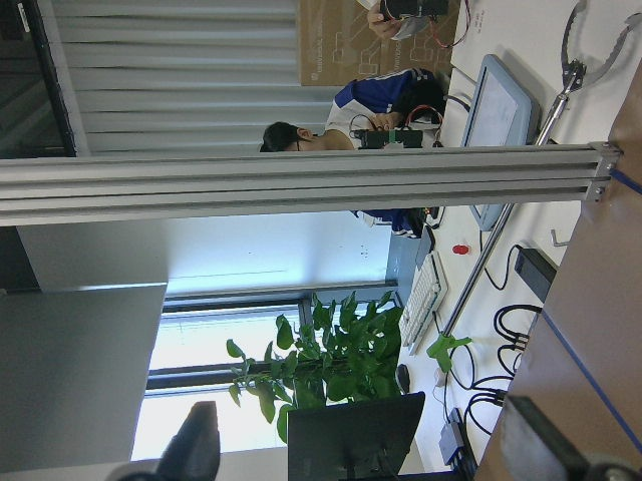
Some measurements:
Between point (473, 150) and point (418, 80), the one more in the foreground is point (473, 150).
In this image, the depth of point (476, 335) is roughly 1096 mm.
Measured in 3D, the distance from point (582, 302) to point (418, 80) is 1046 mm.
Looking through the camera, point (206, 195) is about 482 mm away.
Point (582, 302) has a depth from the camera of 601 mm.
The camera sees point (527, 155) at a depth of 505 mm.
